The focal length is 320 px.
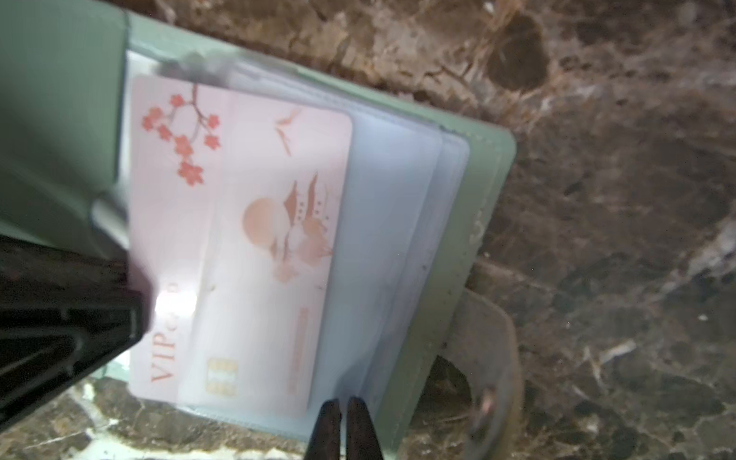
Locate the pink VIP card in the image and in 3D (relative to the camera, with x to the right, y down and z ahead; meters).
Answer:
(264, 236), at (-0.028, 0.002, 0.083)

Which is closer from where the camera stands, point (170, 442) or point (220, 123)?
point (220, 123)

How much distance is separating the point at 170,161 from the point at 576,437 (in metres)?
0.149

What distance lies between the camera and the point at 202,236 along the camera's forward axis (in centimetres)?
8.1

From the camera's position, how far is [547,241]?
98 mm

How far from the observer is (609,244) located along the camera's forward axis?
9.9 centimetres

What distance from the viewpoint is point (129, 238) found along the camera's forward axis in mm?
79

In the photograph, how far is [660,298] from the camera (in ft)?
0.337

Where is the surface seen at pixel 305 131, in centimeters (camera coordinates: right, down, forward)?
(-1.6, -2.3, 7.8)

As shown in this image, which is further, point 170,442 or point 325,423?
point 170,442

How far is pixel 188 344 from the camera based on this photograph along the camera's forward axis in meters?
0.088

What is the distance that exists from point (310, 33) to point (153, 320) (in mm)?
86

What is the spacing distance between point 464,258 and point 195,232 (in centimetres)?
7.4

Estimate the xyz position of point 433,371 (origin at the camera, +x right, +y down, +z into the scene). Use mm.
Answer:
(21, 43, 105)

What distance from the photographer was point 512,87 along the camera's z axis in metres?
0.089

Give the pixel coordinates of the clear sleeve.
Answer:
[385,236]

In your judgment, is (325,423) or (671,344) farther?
(671,344)

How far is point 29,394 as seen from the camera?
0.218ft

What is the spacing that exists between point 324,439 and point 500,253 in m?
0.068
